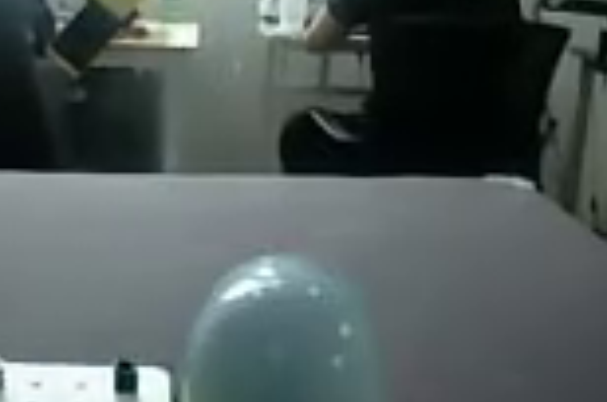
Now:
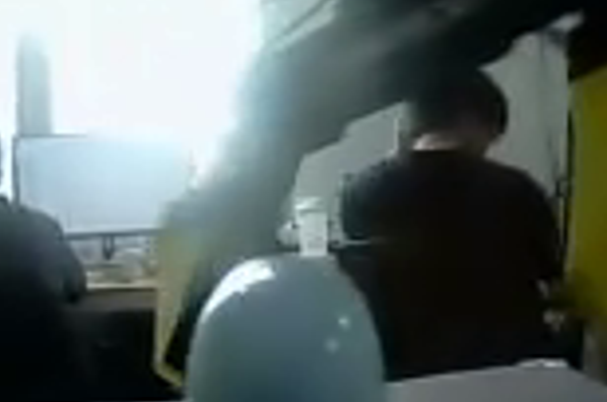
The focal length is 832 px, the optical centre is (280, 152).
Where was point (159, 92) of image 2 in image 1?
out of view
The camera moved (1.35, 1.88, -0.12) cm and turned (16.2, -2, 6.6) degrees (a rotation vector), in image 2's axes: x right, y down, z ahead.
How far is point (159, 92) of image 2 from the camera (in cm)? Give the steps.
In image 1: out of view, so can't triangulate
Depth by eye ~ 275.1 cm
